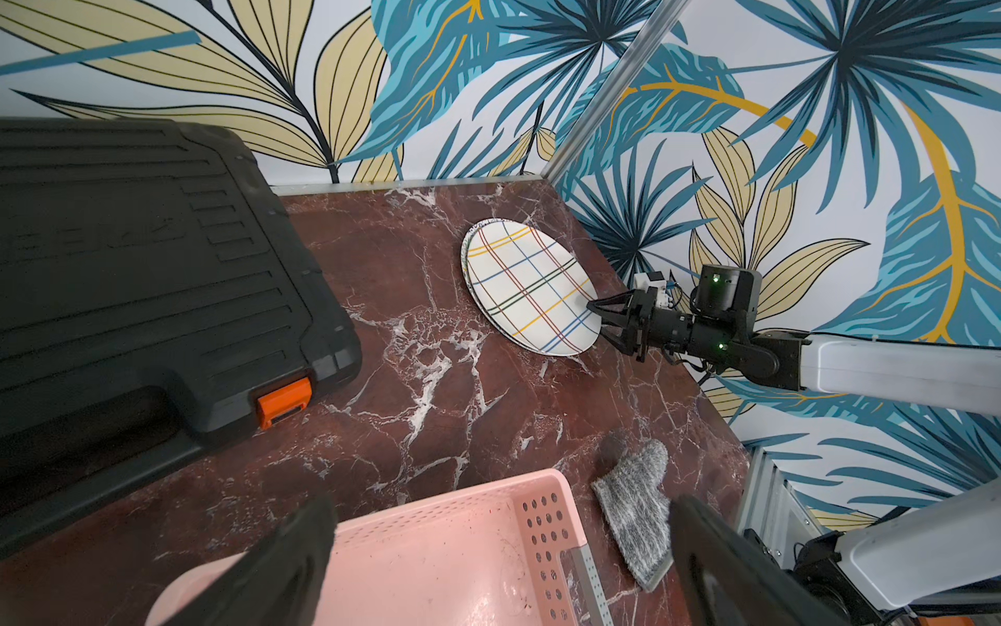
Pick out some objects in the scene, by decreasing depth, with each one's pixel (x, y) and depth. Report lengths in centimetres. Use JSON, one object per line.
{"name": "gray cloth", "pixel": [631, 501], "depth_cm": 43.6}
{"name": "pink plastic basket", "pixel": [489, 553], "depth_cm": 35.1}

